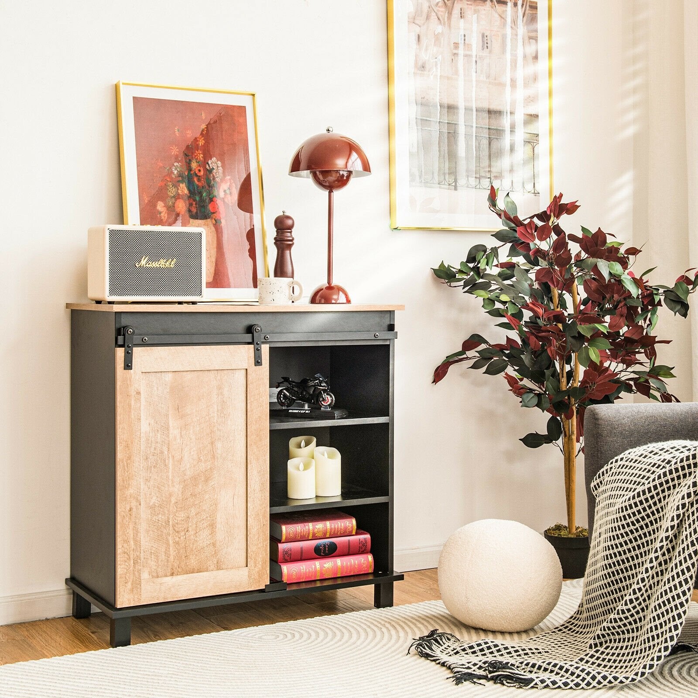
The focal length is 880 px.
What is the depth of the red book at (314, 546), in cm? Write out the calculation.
Edge pixels: (269, 552), (370, 540)
Real size ≈ 29.5 cm
Size in the image = √((370 − 269)² + (552 − 540)²) = 102 px
Depth = focal length × real size ÷ size in the image = 880 × 29.5 ÷ 102 = 254.5 cm
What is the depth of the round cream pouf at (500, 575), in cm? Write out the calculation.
Edge pixels: (438, 575), (562, 575)
Real size ≈ 31.5 cm
Size in the image = 562 − 438 = 124 px
Depth = focal length × real size ÷ size in the image = 880 × 31.5 ÷ 124 = 223.5 cm
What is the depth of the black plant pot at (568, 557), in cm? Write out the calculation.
Edge pixels: (545, 538), (588, 538)
Real size ≈ 14.7 cm
Size in the image = 588 − 545 = 43 px
Depth = focal length × real size ÷ size in the image = 880 × 14.7 ÷ 43 = 300.8 cm
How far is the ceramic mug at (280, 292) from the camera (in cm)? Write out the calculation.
Edge pixels: (258, 290), (302, 290)
Real size ≈ 12.7 cm
Size in the image = 302 − 258 = 44 px
Depth = focal length × real size ÷ size in the image = 880 × 12.7 ÷ 44 = 254.0 cm
